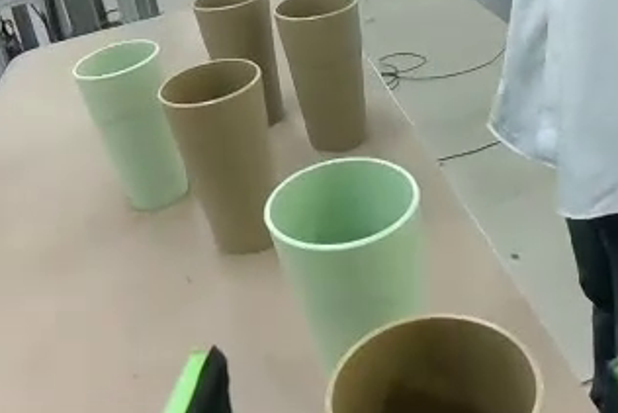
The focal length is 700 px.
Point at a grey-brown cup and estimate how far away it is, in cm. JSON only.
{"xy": [243, 173], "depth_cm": 57.6}
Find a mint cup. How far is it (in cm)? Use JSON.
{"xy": [343, 220], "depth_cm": 44.3}
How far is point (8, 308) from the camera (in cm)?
59.0
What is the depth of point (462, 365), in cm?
30.8
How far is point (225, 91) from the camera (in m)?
0.615
